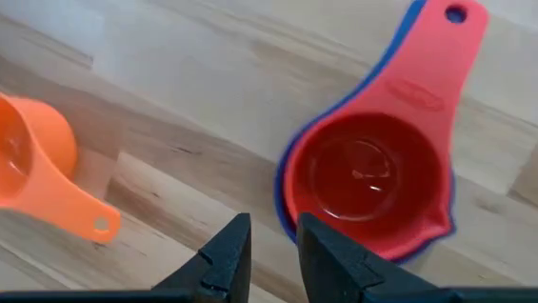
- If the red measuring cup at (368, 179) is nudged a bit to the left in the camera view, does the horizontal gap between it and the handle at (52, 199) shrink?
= yes
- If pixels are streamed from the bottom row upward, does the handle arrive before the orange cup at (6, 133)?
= yes
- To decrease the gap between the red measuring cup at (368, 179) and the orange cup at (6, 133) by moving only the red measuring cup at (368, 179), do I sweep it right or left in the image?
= left
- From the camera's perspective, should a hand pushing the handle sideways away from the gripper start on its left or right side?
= right
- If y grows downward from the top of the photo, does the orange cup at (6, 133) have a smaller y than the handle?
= yes
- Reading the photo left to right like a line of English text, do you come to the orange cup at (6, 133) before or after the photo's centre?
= before
